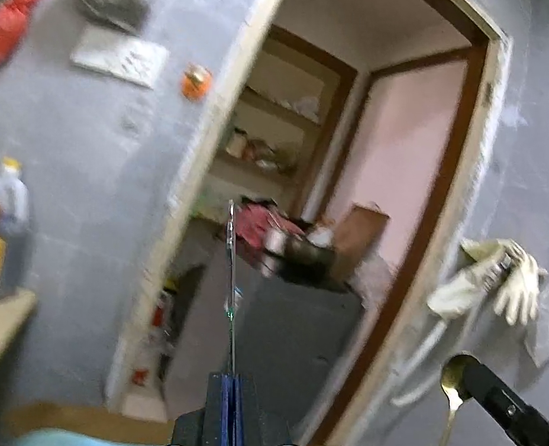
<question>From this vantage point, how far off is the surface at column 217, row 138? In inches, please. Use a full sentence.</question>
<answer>The estimated depth of the surface at column 217, row 138 from the camera is 27.9 in.</answer>
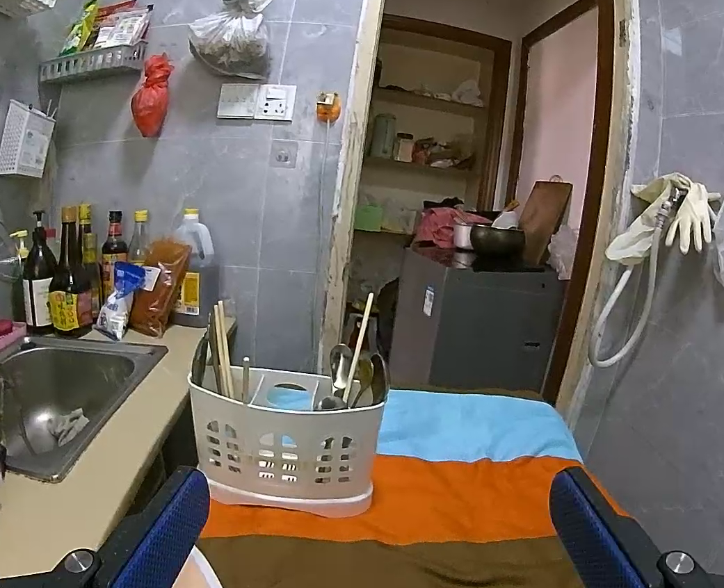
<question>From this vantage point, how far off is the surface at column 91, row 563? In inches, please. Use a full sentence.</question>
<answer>The estimated depth of the surface at column 91, row 563 from the camera is 2.3 in.</answer>
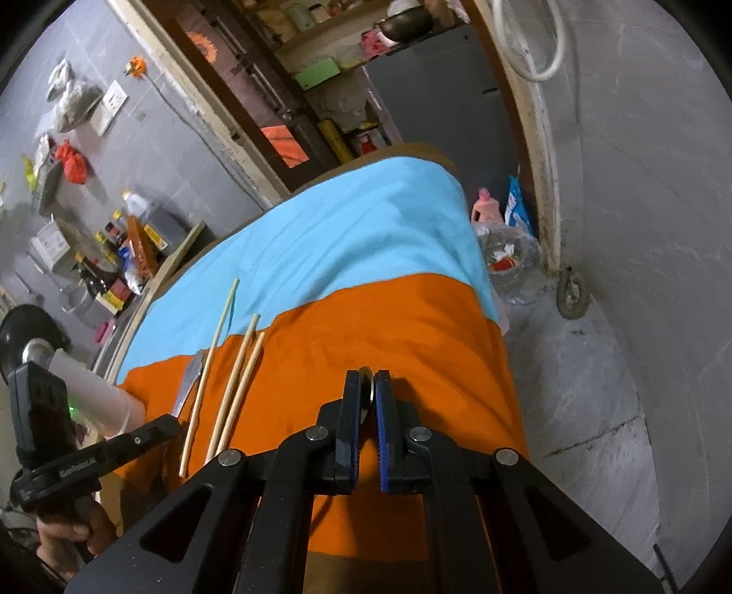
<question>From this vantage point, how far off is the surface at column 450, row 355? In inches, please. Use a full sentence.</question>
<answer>The estimated depth of the surface at column 450, row 355 from the camera is 5.2 in.</answer>
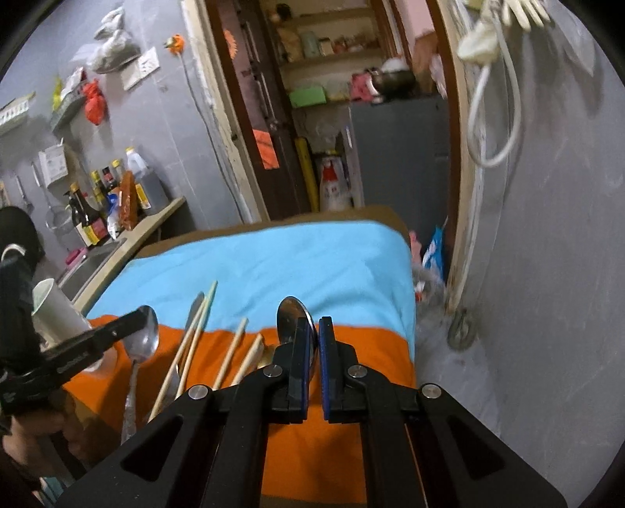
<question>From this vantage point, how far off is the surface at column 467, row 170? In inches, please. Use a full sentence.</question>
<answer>The estimated depth of the surface at column 467, row 170 from the camera is 22.8 in.</answer>
